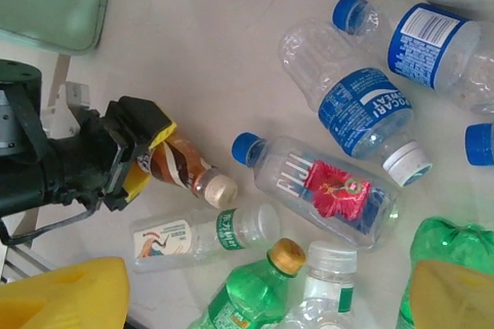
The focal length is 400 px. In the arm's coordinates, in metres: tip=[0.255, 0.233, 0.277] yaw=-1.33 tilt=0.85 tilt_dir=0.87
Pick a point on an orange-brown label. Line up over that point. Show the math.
Orange-brown label: at (182, 170)
Going straight down, the gripper lands at: (446, 234)
Offset right in the picture ~ -0.247 m
Offset up in the picture ~ 0.055 m
Picture right, in the arm's axes = (cos(yaw), sin(yaw)) = (cos(-1.33), sin(-1.33)) = (0.238, -0.971)
Picture up, in the arm's axes = (-sin(yaw), cos(yaw)) = (0.971, 0.238)
Move = offset right * picture right + offset up * picture up = -0.247 * (0.238, -0.971) + 0.055 * (0.971, 0.238) = (-0.005, 0.253) m
Target = tip + move = (0.255, 0.233) + (-0.005, 0.253) = (0.250, 0.486) m
Distance to move = sqrt((-0.005)**2 + 0.253**2) = 0.253 m
Lined up to begin with (within 0.02 m)? 0.253 >= 0.02, so no
